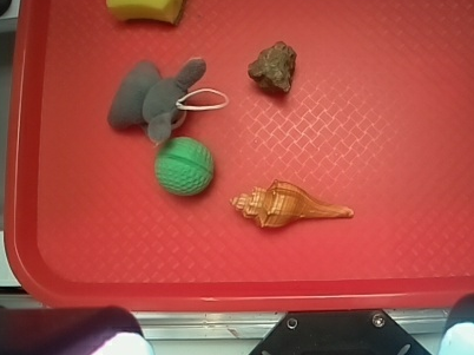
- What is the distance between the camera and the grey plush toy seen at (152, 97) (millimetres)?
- 257 mm
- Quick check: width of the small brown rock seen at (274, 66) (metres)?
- 0.035 m
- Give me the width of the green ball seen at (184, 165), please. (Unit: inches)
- 1.6 in
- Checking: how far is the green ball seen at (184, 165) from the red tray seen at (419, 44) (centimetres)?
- 19.9 cm
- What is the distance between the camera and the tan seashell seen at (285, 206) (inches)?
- 10.3 in
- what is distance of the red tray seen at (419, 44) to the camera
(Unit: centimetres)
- 29.6 cm
